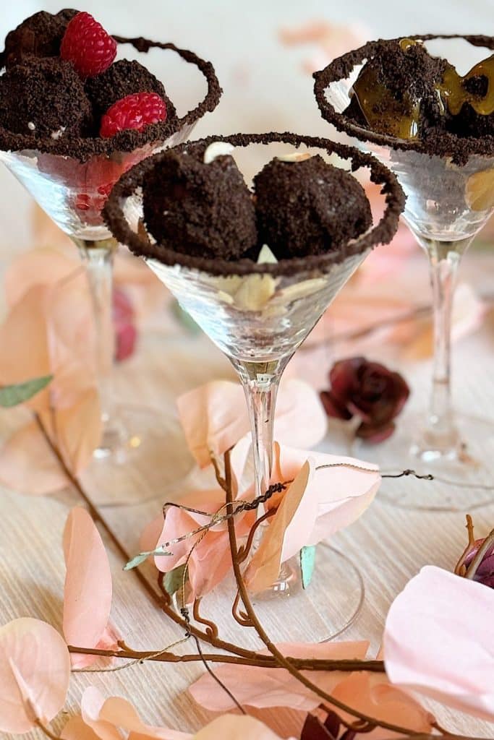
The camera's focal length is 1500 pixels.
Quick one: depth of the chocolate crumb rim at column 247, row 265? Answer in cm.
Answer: 49
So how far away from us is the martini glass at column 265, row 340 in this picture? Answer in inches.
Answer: 21
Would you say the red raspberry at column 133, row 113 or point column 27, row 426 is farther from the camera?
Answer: point column 27, row 426
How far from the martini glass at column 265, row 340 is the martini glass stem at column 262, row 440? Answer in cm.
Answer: 6
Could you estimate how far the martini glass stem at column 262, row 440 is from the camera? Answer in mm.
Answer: 586
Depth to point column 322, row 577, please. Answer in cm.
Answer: 62
